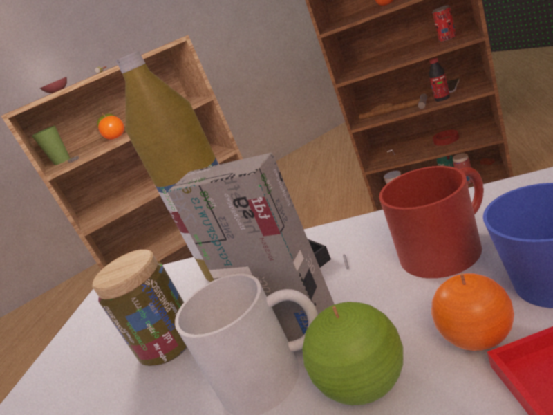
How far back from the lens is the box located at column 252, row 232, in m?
The box located at column 252, row 232 lies at roughly 0.406 m from the camera.
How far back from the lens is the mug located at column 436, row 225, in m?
The mug located at column 436, row 225 lies at roughly 0.444 m from the camera.
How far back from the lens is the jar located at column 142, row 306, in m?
The jar located at column 142, row 306 lies at roughly 0.483 m from the camera.
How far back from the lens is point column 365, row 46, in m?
Point column 365, row 46 lies at roughly 2.049 m from the camera.
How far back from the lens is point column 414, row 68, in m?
Point column 414, row 68 lies at roughly 2.042 m from the camera.
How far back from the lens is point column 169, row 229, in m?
Point column 169, row 229 lies at roughly 1.748 m from the camera.
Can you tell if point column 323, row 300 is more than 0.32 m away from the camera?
Yes.
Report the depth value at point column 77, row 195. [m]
Point column 77, row 195 is at a depth of 1.669 m.
